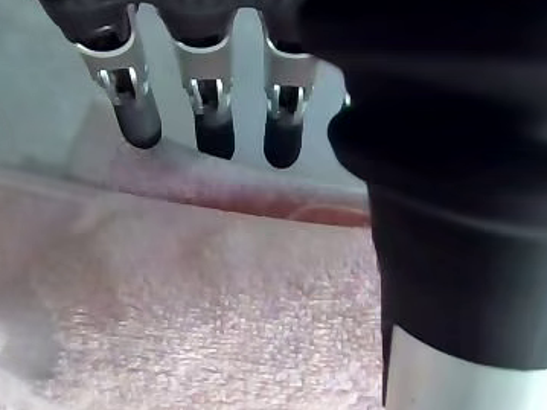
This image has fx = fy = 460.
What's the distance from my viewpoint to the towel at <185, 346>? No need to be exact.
16 cm

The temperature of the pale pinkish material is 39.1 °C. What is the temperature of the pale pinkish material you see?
The pale pinkish material is at 39.1 °C.

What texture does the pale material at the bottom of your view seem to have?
It looks fuzzy and speckled, like a soft, fluffy fabric.

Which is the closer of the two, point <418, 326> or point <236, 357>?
point <418, 326>

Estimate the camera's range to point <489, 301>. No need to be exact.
7 cm

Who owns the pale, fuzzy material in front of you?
I can't tell from the photo who owns it.

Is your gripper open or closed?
My gripper looks open, with its fingers extended and apart.

